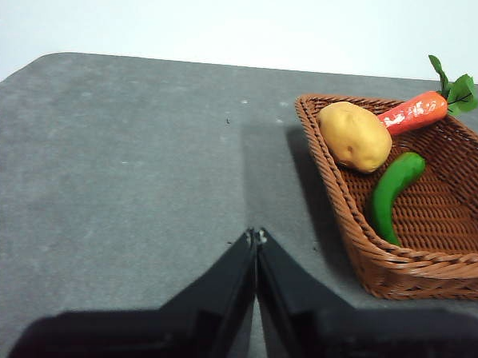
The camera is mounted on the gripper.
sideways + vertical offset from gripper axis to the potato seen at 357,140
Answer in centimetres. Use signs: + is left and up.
[-10.3, -3.2]

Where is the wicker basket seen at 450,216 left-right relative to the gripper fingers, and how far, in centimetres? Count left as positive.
-18.8

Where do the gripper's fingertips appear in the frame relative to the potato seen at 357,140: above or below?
below

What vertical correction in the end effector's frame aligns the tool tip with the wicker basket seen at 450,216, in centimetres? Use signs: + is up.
-9.7

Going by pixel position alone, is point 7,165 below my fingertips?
no

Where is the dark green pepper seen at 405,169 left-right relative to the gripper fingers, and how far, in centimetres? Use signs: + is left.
-14.8

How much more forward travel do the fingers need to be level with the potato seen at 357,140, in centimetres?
24.1

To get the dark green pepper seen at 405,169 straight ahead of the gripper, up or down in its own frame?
down

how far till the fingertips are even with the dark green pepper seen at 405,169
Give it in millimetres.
222

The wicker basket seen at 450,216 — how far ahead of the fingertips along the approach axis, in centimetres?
20.0

